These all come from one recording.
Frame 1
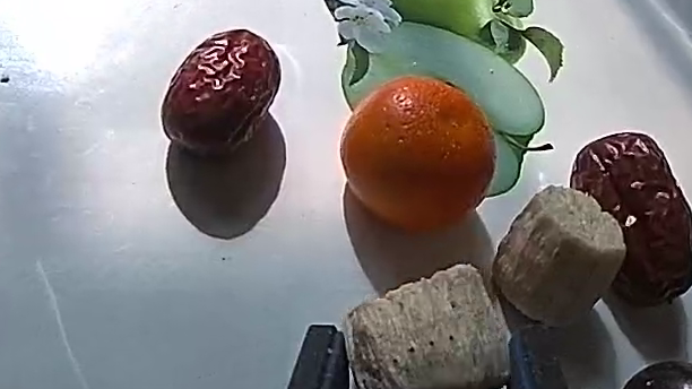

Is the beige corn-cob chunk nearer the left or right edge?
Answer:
right
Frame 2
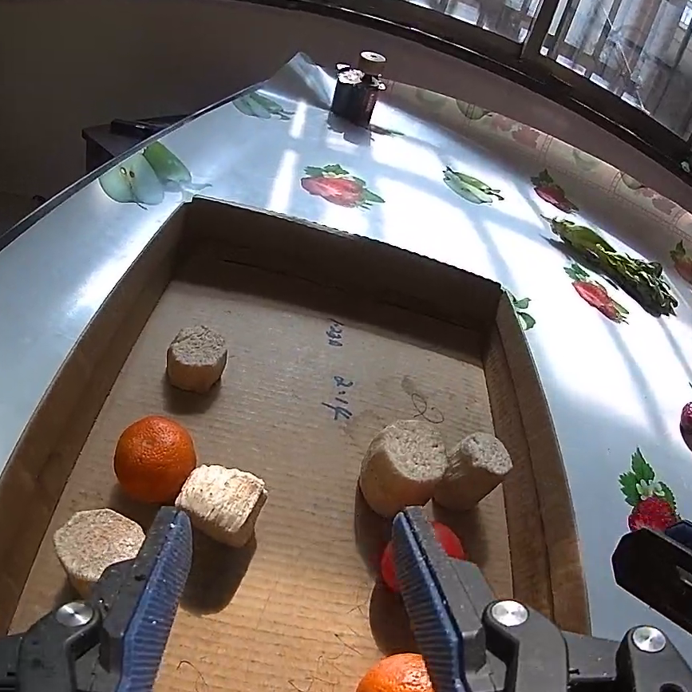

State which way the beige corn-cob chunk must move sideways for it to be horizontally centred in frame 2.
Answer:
right
